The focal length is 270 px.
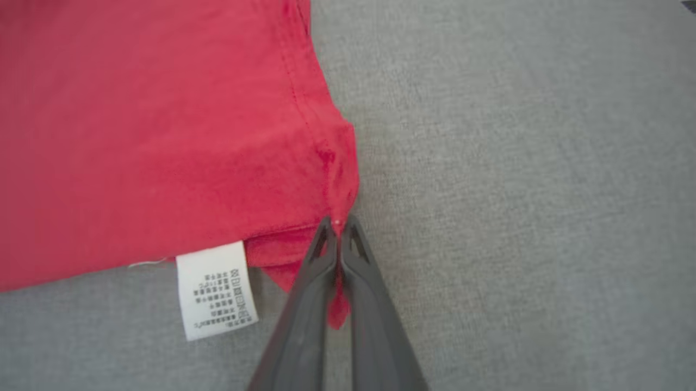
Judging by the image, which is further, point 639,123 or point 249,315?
point 639,123

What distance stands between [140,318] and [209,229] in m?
0.046

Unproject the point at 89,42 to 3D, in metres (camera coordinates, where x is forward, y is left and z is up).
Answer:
(0.136, 0.141, 0.094)

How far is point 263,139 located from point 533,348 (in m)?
0.135

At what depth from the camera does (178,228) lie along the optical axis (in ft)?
0.357

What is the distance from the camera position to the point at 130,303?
10.8cm

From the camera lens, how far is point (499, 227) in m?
0.110

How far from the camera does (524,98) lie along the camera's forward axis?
128 mm

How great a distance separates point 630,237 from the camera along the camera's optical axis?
0.351 feet

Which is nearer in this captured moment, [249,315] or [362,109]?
[249,315]

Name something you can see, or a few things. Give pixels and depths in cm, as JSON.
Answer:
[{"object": "white care label", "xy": [215, 289], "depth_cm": 10.0}]

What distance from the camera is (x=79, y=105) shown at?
12.7 centimetres

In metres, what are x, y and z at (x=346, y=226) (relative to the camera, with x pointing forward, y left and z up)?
(0.095, 0.001, -0.004)

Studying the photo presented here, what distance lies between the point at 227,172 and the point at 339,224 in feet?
0.181

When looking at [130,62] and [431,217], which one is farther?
[130,62]

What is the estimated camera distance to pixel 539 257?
4.18 inches

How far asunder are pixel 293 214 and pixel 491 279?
0.083m

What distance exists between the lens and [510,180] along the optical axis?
11.5 centimetres
